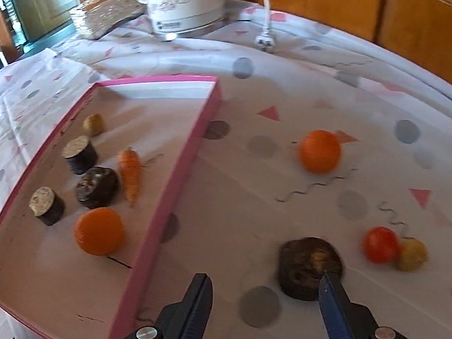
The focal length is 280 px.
Reading the photo as a north-up map, which of the red fruit at pixel 382,245 or the loose orange at pixel 319,151 would you reach first when walking in from its northern edge?
Answer:
The loose orange
If the camera image were flipped horizontally, on which side of the loose orange at pixel 319,151 would the small tan fruit at pixel 411,255 appear, right or left?
Answer:
Left
In the camera's view, should the gripper head right or left to get from the loose orange at pixel 319,151 to the small tan fruit at pixel 411,255?
Answer:
Right
